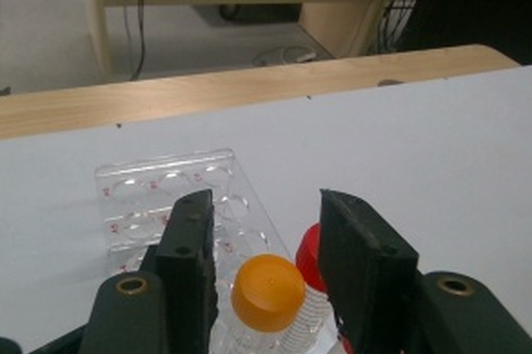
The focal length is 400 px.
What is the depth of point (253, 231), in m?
0.195
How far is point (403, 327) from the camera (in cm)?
7.7
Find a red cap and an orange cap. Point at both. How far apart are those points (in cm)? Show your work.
Red cap: pixel (311, 240), depth ≈ 10.5 cm
Orange cap: pixel (267, 289), depth ≈ 11.3 cm
Offset in the image plane ≈ 1.8 cm
Depth offset = 11.3 − 10.5 = 0.8 cm
Total distance = √(offset in the image plane² + depth offset²) = √(1.8² + 0.8²) = 2.0 cm
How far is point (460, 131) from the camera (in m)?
0.407
